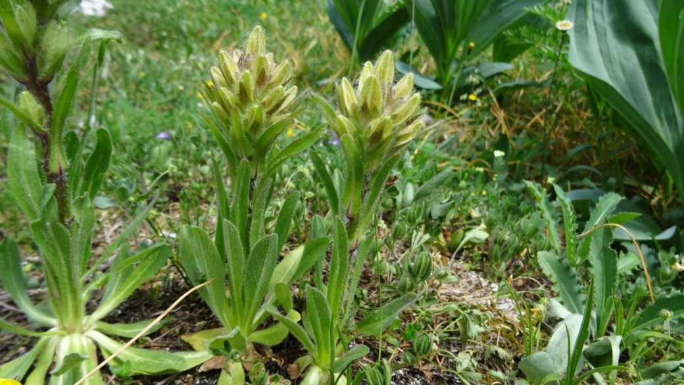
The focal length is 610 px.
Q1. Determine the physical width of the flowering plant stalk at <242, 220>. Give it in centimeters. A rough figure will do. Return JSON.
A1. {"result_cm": 6}

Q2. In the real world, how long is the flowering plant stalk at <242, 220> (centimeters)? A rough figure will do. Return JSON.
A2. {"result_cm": 16}

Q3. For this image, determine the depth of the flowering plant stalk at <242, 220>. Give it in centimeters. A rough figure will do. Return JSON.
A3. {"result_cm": 28}

